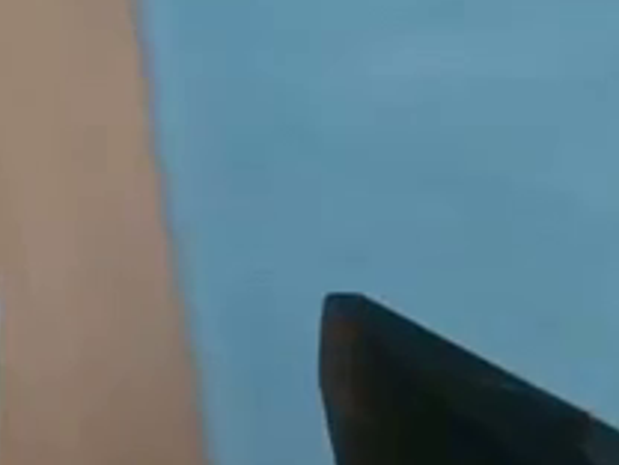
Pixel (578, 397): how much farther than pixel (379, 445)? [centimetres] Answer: 6.5 cm
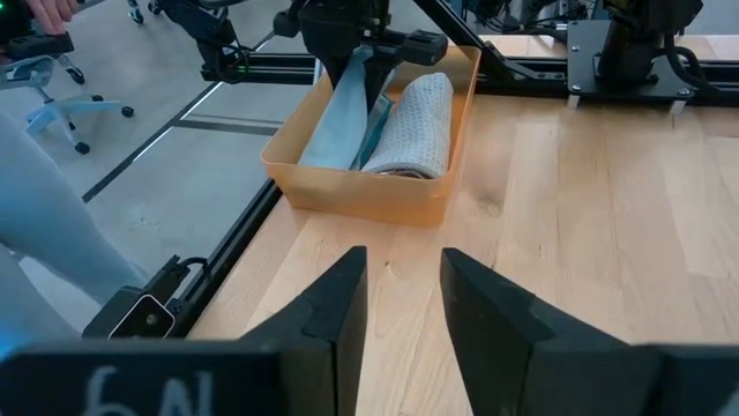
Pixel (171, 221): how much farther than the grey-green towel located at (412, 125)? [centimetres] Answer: 119.1 cm
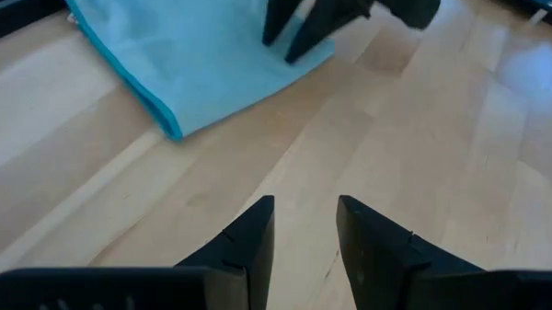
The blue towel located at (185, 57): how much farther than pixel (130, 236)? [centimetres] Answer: 7.9 cm
